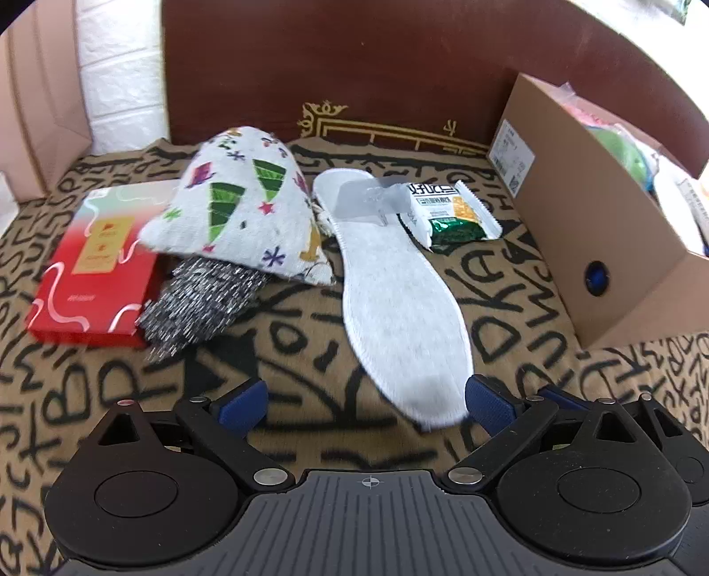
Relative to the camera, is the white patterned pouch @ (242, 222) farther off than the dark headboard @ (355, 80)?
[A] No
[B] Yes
A
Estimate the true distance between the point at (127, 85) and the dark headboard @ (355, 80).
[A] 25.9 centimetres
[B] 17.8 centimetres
A
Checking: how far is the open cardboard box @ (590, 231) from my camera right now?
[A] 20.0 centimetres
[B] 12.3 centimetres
A
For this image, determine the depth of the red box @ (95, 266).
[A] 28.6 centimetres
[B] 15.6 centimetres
B
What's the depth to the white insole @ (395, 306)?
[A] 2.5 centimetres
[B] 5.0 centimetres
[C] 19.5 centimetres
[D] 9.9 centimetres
C
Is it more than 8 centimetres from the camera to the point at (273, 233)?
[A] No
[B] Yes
B
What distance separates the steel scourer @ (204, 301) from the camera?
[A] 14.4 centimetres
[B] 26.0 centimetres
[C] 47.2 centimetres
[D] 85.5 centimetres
A
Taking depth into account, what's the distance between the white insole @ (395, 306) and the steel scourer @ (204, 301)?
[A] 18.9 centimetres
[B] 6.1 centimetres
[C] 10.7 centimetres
C
